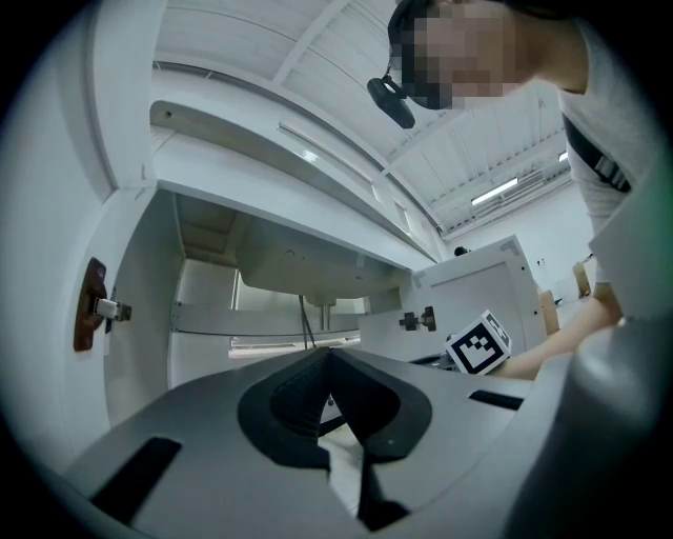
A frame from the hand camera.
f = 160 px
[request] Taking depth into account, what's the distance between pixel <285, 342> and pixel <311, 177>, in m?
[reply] Roughly 0.59 metres.
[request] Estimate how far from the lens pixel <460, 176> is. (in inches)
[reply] Pixel <460, 176> sits about 95 inches away.
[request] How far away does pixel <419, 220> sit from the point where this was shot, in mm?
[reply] 2767 millimetres or so.
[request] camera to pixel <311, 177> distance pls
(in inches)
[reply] It's 9 inches away.
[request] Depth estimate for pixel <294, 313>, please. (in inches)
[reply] Around 24 inches.
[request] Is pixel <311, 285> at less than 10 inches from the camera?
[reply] no
